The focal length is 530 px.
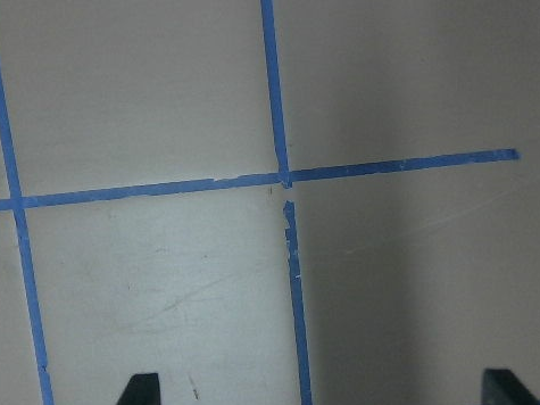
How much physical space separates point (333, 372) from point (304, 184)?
0.583ft

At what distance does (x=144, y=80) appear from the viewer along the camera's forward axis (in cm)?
45.5

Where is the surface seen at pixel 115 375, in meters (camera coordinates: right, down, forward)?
(-0.144, 0.161, 0.495)

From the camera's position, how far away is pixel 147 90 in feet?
1.50

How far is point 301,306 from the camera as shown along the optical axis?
483mm

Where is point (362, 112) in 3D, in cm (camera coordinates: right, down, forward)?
(8.0, -7.9, 45.6)

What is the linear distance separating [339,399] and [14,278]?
0.32m

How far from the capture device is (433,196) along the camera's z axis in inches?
18.29

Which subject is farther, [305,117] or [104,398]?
[104,398]

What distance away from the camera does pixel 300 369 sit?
19.35 inches

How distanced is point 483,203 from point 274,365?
240 millimetres

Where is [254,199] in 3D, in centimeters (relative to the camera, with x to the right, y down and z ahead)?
(-1.4, -0.3, 46.9)

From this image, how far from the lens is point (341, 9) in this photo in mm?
444

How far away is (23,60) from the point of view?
45.4cm

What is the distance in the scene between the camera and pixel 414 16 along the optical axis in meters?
0.44

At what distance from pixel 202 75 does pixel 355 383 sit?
31.3 centimetres

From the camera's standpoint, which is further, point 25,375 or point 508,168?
point 25,375

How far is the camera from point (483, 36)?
0.44 m

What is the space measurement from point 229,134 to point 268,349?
20.0cm

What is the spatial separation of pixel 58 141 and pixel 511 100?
0.40 m
